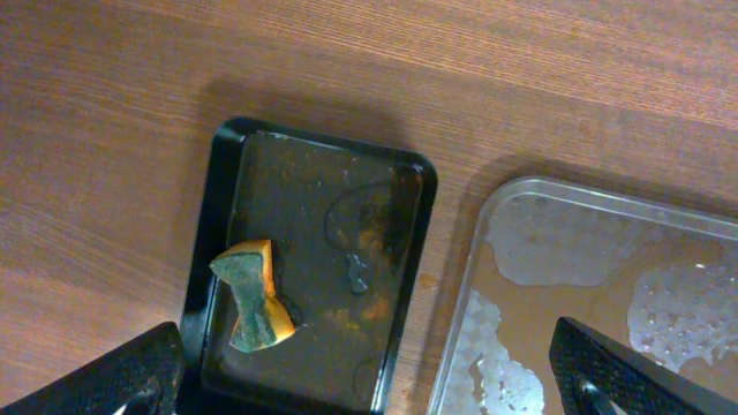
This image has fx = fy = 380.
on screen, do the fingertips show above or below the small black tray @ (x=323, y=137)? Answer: below
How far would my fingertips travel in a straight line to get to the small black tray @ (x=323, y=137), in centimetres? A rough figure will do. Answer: about 25 cm
